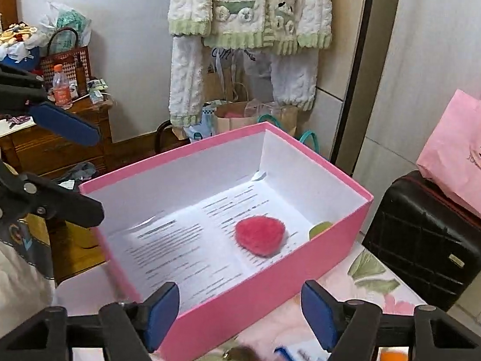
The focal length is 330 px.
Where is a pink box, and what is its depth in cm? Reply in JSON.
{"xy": [174, 206], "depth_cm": 46.1}
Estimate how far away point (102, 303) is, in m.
0.359
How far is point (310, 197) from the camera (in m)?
0.454
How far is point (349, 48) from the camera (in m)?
1.027
